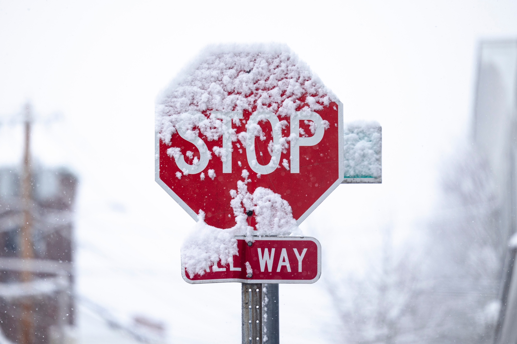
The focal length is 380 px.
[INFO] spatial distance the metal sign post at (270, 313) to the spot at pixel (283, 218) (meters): 0.41
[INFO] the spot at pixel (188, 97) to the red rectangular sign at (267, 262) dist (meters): 0.77
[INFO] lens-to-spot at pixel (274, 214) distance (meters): 1.56
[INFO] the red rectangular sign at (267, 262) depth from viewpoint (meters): 1.51
